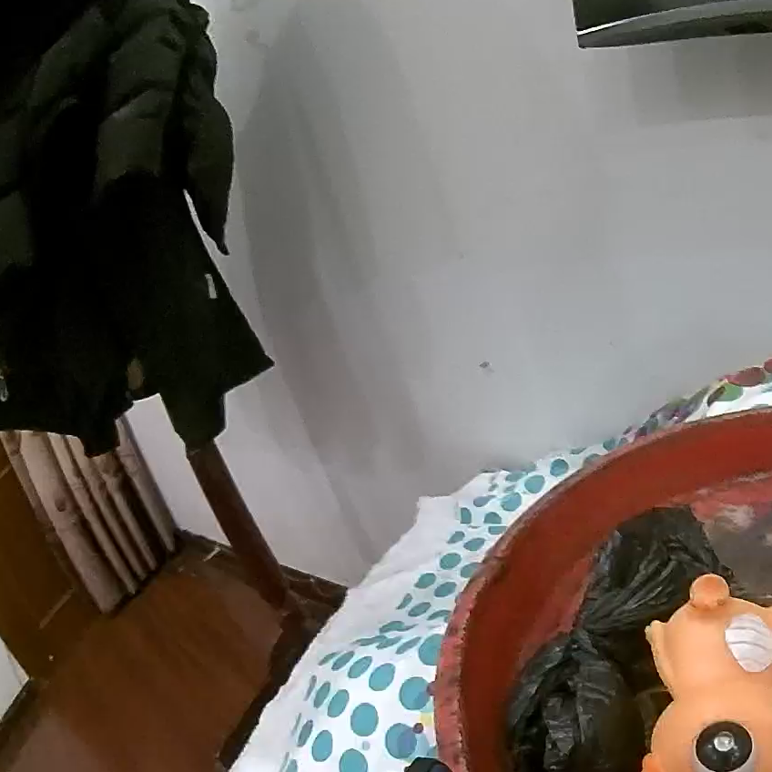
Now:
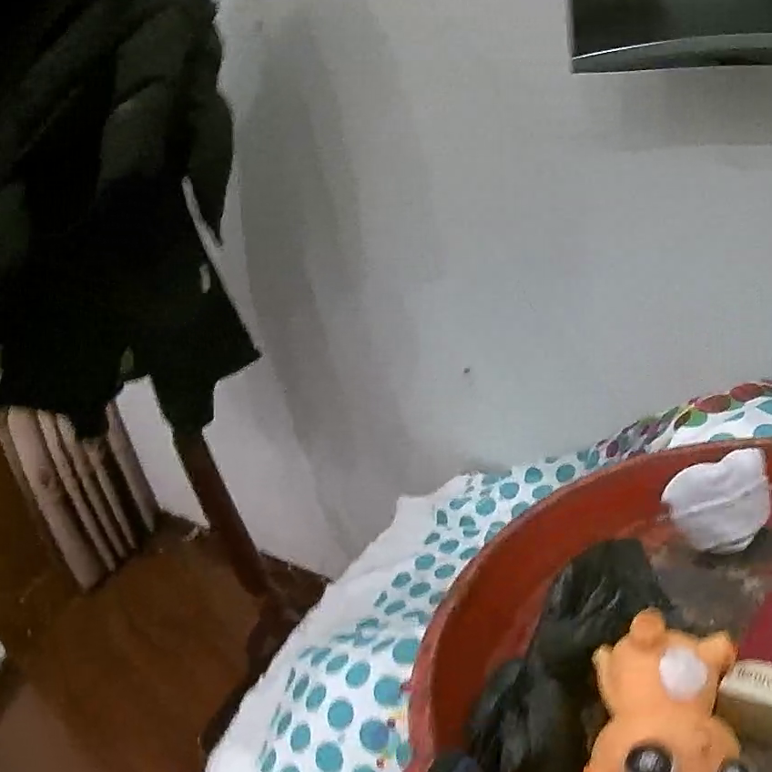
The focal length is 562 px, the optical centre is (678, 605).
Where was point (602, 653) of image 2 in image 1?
[656, 626]
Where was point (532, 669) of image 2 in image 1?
[578, 647]
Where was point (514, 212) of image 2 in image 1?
[526, 198]
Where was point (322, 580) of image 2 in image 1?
[344, 589]
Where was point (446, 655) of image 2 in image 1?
[476, 637]
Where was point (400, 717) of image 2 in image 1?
[427, 719]
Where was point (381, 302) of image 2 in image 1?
[393, 300]
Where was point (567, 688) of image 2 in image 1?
[619, 667]
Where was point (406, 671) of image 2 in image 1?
[433, 669]
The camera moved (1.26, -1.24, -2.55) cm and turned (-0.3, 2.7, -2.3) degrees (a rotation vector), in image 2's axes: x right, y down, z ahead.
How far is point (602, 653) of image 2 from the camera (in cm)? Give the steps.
In image 1: (656, 626)
Lens distortion: small
Without the rotation = (656, 626) rotated by (0.3, -2.7, 2.3) degrees = (629, 622)
Shift in y = 622 - 653 = -31 px
Pixels from centre = 622 - 605 = 17 px
Depth = (focal length · move down - pixels from centre · move ahead) / shift = (562 · (-1.24) - 17 · (-2.55)) / (-31) = (-696.88 - (-43.35)) / (-31) = -653.53 / (-31) = 21.1 cm
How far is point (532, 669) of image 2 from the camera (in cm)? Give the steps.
In image 1: (578, 647)
Lens distortion: small
Without the rotation = (578, 647) rotated by (0.3, -2.7, 2.3) degrees = (549, 640)
Shift in y = 640 - 669 = -29 px
Pixels from centre = 640 - 605 = 35 px
Depth = (focal length · move down - pixels from centre · move ahead) / shift = (562 · (-1.24) - 35 · (-2.55)) / (-29) = (-696.88 - (-89.25)) / (-29) = -607.63 / (-29) = 21.0 cm
